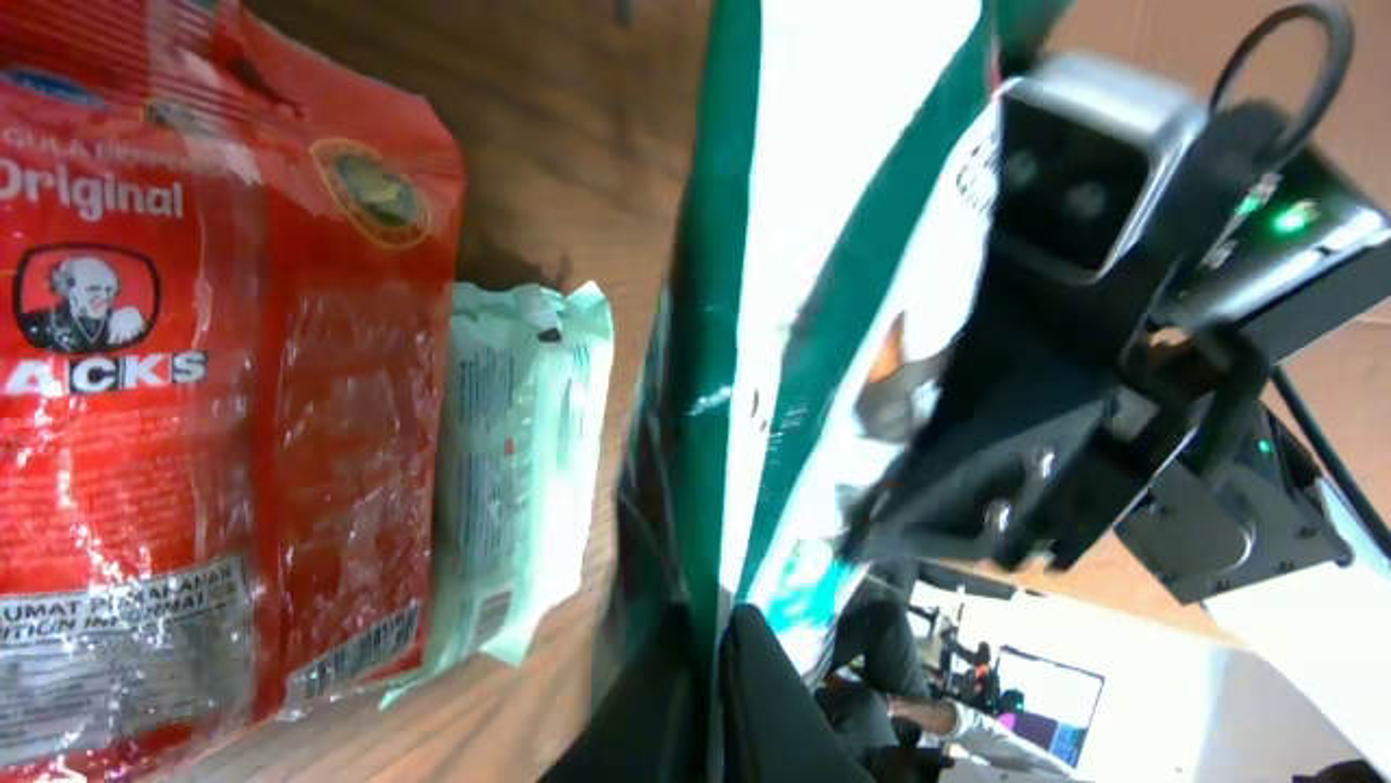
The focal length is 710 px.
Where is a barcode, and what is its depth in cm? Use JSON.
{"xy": [387, 638], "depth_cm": 18.0}
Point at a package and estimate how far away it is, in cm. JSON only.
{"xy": [529, 333], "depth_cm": 21.5}
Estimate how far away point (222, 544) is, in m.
0.132
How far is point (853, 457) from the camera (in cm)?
14.4
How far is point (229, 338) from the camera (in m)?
0.126
